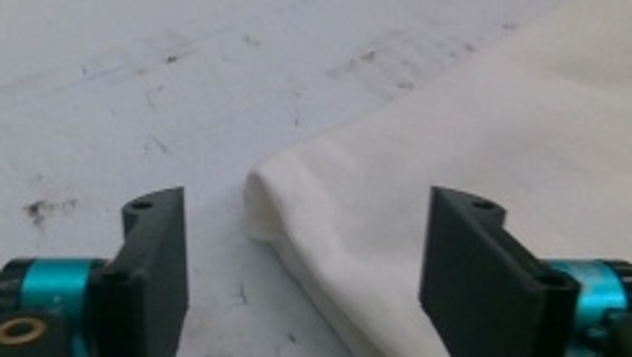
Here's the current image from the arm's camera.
<question>Tell me the distance from the camera to the spot at pixel (475, 247).</question>
<answer>Roughly 3.6 inches from the viewpoint.</answer>
<question>What's the 3D distance the cloth at (612, 151) to the spot at pixel (301, 322)?</question>
<answer>I'd say 5.7 inches.</answer>
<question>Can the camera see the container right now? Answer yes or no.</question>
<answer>No</answer>
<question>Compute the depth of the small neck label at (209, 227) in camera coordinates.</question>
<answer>The camera can't see the small neck label from here.</answer>
